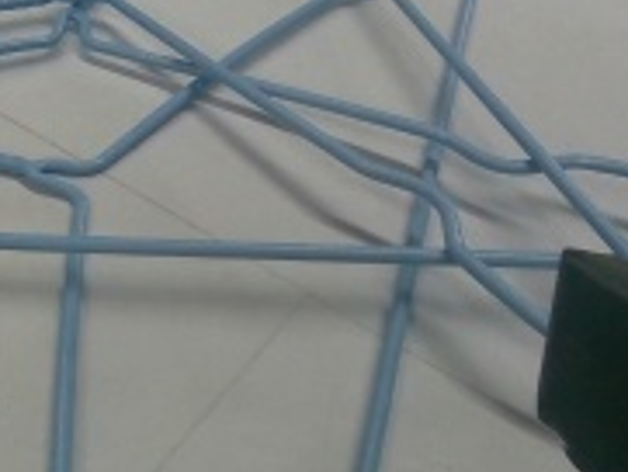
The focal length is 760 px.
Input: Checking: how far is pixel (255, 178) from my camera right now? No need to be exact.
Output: Approximately 23 centimeters
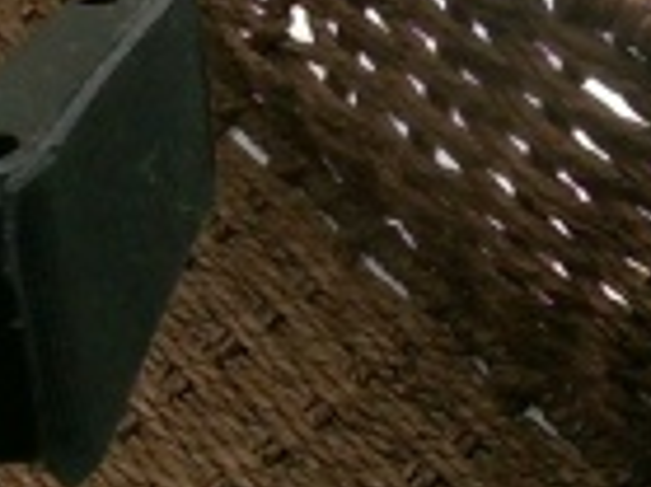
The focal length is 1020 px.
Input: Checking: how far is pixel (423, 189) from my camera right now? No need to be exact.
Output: Approximately 20 centimeters
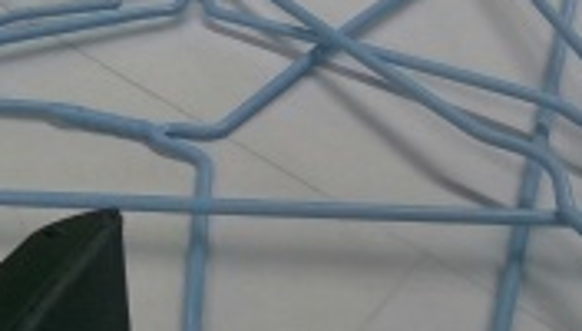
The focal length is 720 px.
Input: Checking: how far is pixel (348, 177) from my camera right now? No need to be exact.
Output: Approximately 22 centimeters
